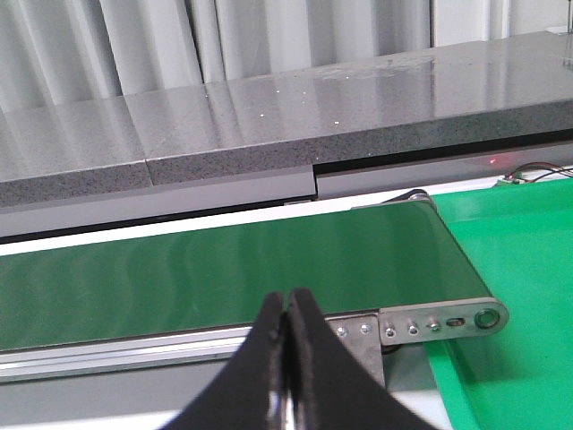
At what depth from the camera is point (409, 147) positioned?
0.584 meters

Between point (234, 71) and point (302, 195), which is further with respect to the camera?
point (234, 71)

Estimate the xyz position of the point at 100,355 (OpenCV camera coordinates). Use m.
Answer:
(-0.129, 0.106, 0.313)

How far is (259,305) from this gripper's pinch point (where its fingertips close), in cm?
20.8

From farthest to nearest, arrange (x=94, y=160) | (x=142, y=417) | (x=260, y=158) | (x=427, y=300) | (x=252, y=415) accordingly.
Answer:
(x=94, y=160)
(x=260, y=158)
(x=142, y=417)
(x=427, y=300)
(x=252, y=415)

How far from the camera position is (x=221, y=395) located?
7.0 cm

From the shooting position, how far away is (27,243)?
0.640m

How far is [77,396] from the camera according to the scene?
14.30 inches

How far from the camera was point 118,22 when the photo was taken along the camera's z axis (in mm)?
1095

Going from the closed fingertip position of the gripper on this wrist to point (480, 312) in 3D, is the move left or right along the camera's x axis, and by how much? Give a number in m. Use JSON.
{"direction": "right", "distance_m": 0.124}

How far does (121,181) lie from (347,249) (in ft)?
1.223

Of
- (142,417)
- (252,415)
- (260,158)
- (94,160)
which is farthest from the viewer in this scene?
(94,160)

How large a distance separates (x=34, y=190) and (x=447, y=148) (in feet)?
1.866

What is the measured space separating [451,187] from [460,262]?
0.972 ft

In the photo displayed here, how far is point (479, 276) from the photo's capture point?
1.018ft

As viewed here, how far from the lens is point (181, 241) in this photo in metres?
0.425

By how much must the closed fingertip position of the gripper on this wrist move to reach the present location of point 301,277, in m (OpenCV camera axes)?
(0.011, 0.024, 0.225)

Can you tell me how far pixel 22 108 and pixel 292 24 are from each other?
767 millimetres

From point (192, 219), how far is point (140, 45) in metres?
0.704

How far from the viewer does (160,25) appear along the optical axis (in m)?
1.093

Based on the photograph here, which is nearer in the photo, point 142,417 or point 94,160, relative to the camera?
point 142,417

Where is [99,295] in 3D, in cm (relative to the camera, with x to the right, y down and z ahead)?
(-15.1, 7.4, 36.4)

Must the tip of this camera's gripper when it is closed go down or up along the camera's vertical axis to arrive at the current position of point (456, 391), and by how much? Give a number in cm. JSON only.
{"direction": "down", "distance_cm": 8.5}

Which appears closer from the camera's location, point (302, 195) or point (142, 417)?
point (142, 417)

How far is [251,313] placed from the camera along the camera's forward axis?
1.024 feet

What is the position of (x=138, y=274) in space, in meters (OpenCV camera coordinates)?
(-0.126, 0.060, 0.383)

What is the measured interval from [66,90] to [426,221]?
1108mm
